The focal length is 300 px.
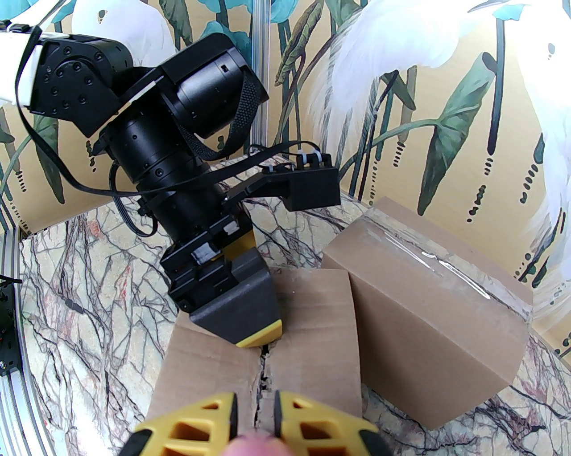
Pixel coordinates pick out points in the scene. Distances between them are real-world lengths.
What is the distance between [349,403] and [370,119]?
1.809 ft

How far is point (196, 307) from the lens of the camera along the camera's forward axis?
18.7 cm

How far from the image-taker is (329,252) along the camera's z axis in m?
0.27

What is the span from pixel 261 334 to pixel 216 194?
0.11 m

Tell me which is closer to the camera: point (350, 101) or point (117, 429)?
point (117, 429)

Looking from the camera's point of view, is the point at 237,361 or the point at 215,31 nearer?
the point at 237,361

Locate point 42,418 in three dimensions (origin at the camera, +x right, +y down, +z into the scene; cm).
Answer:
(-28.3, 24.7, 24.4)

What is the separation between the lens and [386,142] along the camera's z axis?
21.48 inches

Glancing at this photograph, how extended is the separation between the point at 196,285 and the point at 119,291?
31.2 centimetres

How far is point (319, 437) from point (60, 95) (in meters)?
0.22

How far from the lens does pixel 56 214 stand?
616 millimetres

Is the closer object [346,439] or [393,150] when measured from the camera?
[346,439]

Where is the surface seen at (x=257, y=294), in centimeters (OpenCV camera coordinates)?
(0.0, 3.9, 18.2)

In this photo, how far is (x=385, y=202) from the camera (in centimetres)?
32.1

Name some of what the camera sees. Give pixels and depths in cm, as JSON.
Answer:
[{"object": "tape", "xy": [428, 258], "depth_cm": 25.2}]

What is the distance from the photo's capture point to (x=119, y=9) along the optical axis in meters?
0.45

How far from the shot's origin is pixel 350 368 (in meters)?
0.18

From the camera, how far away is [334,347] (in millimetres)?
194
